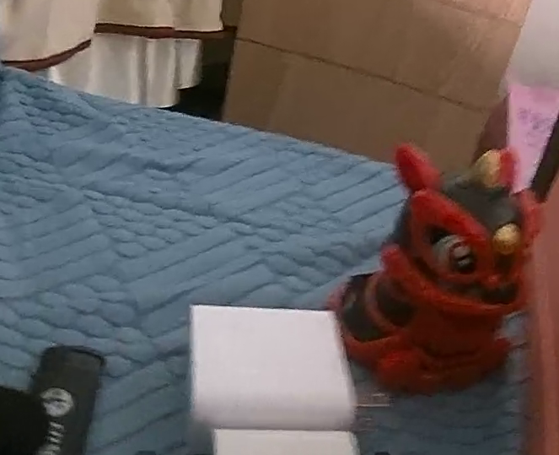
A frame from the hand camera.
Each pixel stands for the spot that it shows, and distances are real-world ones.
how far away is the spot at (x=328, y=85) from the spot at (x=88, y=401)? Somewhere around 813 millimeters.
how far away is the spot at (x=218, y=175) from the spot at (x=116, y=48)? Somewhere around 427 millimeters.
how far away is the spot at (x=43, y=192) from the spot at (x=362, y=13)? Somewhere around 684 millimeters.
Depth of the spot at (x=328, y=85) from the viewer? 950 millimeters from the camera.
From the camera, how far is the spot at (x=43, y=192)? 308 millimeters, roughly.
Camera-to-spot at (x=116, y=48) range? Its depth is about 701 millimeters.
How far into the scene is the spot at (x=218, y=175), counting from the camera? Somewhere near 349 millimeters.
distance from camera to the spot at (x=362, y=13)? It's roughly 876 millimeters from the lens.
